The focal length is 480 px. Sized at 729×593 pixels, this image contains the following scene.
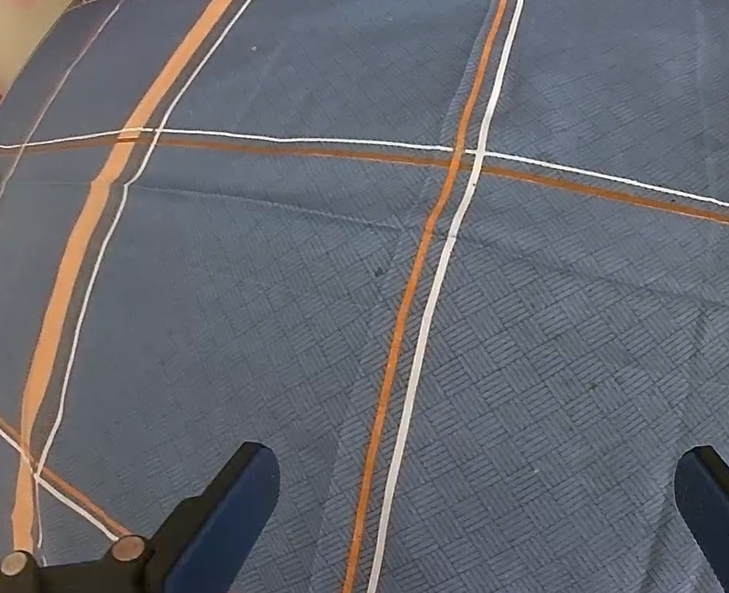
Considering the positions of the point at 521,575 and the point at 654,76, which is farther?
the point at 654,76

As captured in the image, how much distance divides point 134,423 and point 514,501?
0.176m

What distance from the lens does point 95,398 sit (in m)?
0.223

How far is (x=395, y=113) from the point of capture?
8.56 inches

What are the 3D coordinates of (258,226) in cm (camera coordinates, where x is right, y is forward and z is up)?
(-5.0, 21.9, 3.2)

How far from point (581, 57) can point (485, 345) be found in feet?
0.498

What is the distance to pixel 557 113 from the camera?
0.190 m

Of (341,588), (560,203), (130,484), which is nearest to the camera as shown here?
(341,588)

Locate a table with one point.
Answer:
[543, 70]

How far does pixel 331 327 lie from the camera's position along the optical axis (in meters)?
0.190

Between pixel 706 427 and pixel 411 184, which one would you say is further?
pixel 411 184

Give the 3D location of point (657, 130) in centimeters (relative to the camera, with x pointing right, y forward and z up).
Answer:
(12.5, 17.2, 7.6)

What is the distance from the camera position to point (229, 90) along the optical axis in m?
0.265

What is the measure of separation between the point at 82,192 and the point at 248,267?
0.567ft

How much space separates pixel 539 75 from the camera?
0.658 ft

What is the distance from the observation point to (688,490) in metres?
0.082

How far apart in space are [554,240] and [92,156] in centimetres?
31.2

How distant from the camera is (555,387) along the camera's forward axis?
0.508 feet
